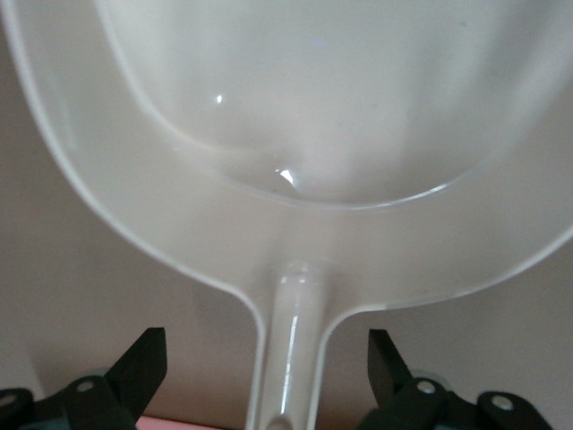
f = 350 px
What's the z-distance of the spot at pixel 515,30 from the camera?
1: 10.4 in 2: 2.9 in 3: 19.8 in 4: 5.5 in
Answer: 4
the depth at the spot at pixel 79,168?
1: 9.2 in 2: 3.6 in 3: 5.8 in 4: 14.7 in
Answer: 3
Can you tell if the spot at pixel 283,23 is closer to the camera than the dustpan at 296,162?
1: Yes 2: No
Answer: 1
Could you estimate how far the spot at pixel 552,219 is from the camera?
1: 3.6 in 2: 6.0 in 3: 16.1 in 4: 9.8 in
Answer: 2
